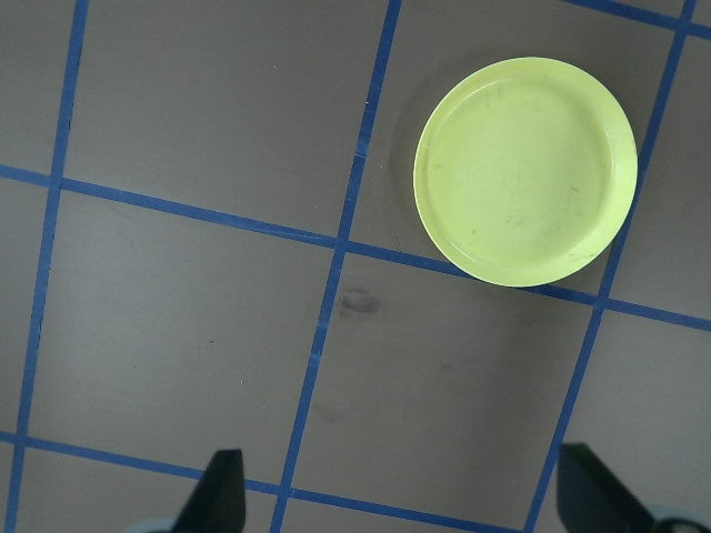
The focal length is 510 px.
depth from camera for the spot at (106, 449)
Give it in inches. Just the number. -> 18.6
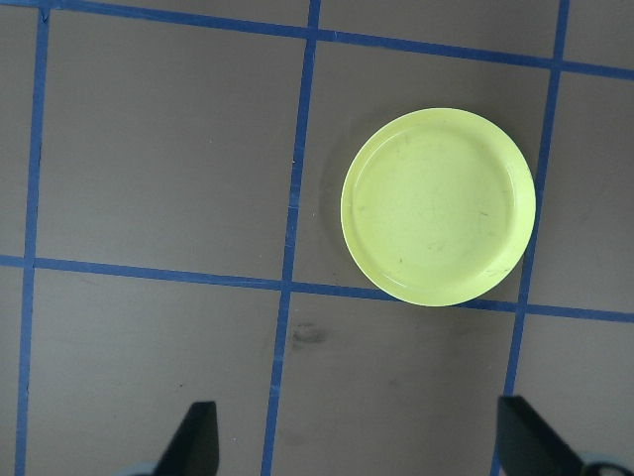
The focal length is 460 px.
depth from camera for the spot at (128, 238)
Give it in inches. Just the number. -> 17.3
